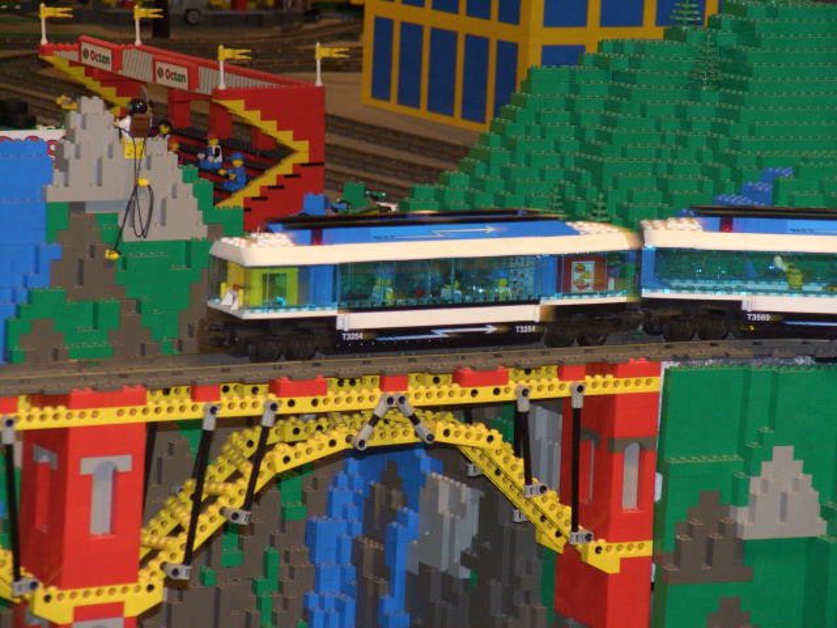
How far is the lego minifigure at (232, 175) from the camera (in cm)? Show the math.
Opposite edges: (239, 152), (230, 193)
Physical size ≈ 3.8 cm
Apparent size = √((239 − 230)² + (193 − 152)²) = 42 px
Focal length ≈ 3880 px
Distance from the camera = focal length × physical size / apparent size = 3880 × 3.8 / 42 = 351.0 cm
